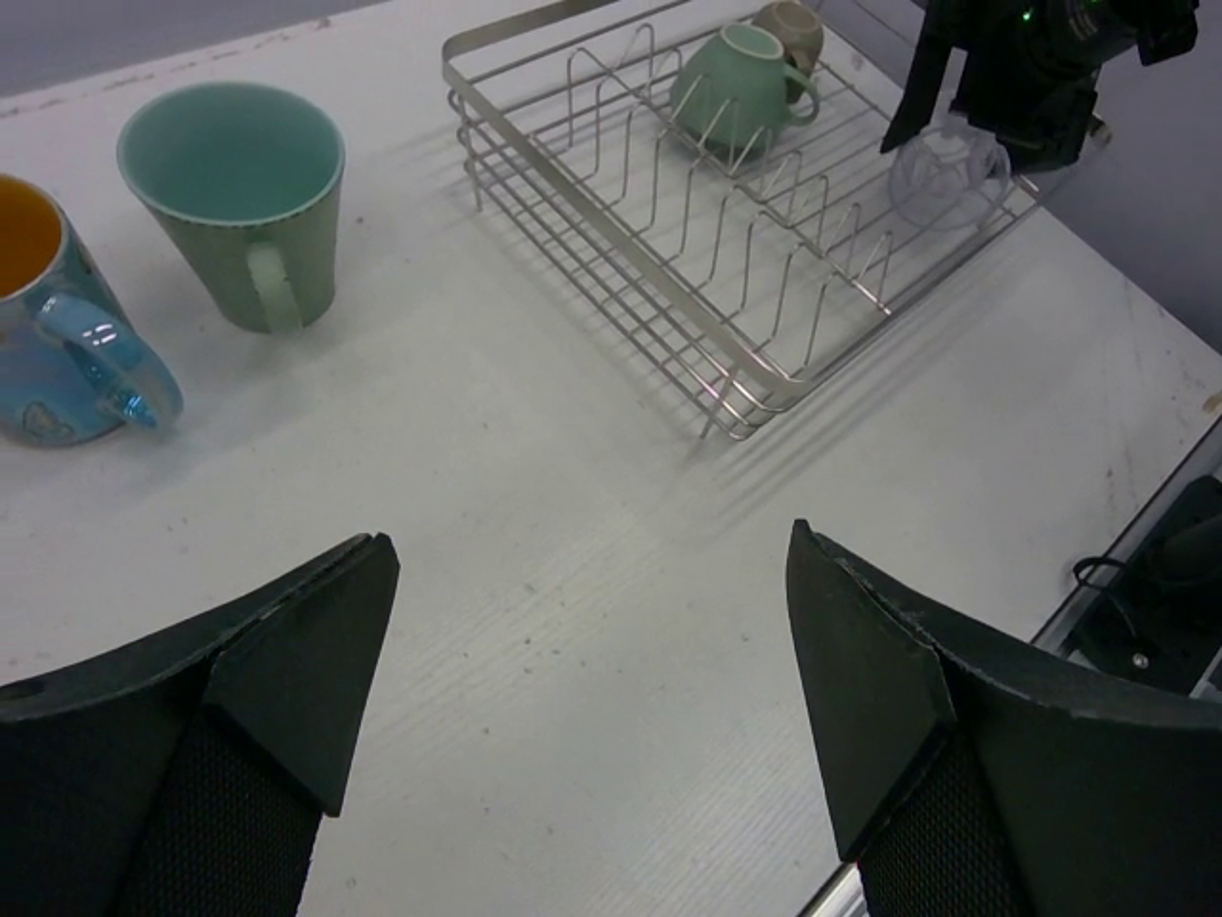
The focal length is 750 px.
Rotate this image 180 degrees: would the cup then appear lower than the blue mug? yes
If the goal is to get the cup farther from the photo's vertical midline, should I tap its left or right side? right
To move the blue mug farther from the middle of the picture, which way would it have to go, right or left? left
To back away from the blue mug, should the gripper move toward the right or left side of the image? right
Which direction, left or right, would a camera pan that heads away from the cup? right
